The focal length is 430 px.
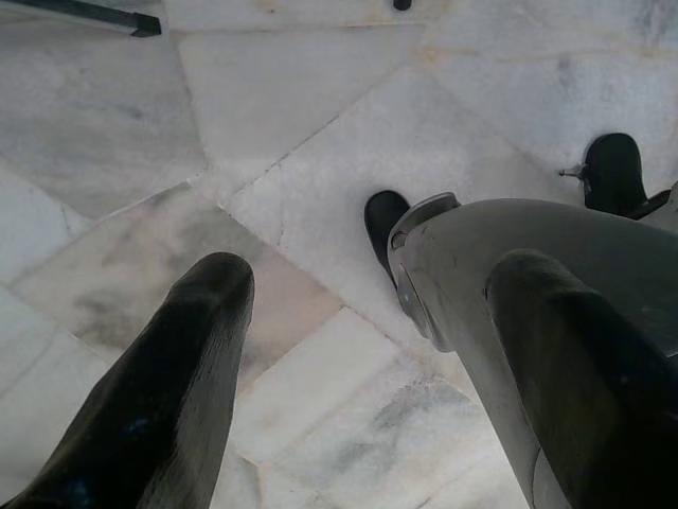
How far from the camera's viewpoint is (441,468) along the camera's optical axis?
0.668 m

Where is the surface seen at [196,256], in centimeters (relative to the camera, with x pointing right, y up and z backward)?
(-21.2, 0.0, -60.6)

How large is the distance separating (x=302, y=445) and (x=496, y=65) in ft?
2.020

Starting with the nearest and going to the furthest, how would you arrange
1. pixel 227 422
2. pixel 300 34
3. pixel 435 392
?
pixel 227 422, pixel 300 34, pixel 435 392

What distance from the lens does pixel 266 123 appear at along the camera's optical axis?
1.876ft

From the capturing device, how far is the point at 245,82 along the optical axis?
1.842 ft

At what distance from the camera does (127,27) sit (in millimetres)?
501

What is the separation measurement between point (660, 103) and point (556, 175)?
0.159 metres

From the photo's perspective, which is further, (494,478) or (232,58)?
(494,478)

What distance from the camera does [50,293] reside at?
0.623 metres

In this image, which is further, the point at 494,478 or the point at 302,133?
the point at 494,478

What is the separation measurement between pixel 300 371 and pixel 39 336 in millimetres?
401

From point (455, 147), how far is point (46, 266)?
24.03 inches

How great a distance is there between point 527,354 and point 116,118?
0.631 meters

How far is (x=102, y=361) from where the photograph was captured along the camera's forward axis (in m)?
0.643

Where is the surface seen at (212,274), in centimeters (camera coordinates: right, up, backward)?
(-2.7, -0.4, -8.6)

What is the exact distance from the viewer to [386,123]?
574 millimetres

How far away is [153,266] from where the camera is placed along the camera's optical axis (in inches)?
24.04

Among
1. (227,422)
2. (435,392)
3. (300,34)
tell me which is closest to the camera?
(227,422)

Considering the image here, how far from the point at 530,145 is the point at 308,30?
33.3 centimetres

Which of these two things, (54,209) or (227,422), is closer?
(227,422)

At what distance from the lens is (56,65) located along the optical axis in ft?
1.832

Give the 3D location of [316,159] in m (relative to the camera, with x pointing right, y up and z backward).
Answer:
(-0.039, 0.132, -0.581)
